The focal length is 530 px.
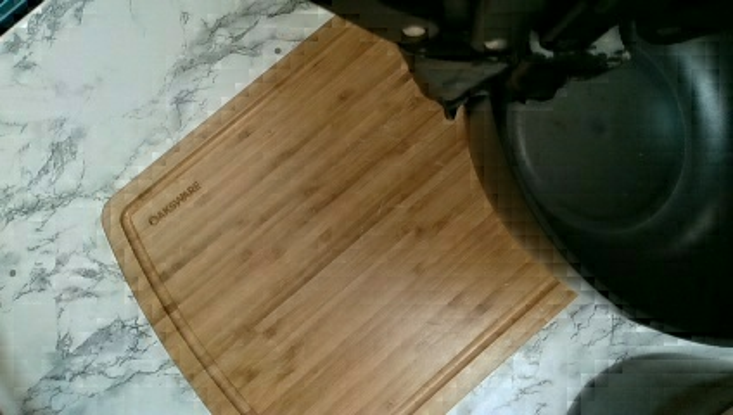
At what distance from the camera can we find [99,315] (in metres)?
0.437

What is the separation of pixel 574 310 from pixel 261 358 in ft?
0.779

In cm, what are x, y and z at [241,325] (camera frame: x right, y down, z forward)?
(-10.2, 9.4, 40.7)

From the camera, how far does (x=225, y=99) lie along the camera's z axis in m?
0.467

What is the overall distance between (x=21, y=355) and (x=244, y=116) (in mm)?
268

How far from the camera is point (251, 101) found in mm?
450

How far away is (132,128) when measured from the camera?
1.545 ft

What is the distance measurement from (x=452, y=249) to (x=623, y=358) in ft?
0.484

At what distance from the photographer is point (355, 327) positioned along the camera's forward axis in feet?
1.315

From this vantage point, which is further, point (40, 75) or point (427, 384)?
point (40, 75)

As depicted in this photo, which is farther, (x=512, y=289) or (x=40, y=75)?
(x=40, y=75)

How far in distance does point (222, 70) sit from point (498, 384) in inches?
13.71

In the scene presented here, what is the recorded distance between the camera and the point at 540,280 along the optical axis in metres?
0.400

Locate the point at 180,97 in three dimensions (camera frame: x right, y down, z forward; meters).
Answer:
(-0.171, -0.092, 0.473)

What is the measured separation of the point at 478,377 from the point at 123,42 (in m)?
0.424

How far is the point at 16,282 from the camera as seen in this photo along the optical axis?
452mm

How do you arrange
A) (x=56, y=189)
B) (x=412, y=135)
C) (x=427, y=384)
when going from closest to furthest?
(x=427, y=384), (x=412, y=135), (x=56, y=189)

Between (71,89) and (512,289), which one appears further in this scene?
(71,89)

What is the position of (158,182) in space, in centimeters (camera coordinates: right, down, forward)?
(-17.6, -1.6, 43.6)

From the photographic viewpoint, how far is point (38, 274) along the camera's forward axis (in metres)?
0.451

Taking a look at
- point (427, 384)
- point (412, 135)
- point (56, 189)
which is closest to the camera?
point (427, 384)

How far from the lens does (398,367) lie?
0.394 m

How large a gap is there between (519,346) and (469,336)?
3.8 centimetres
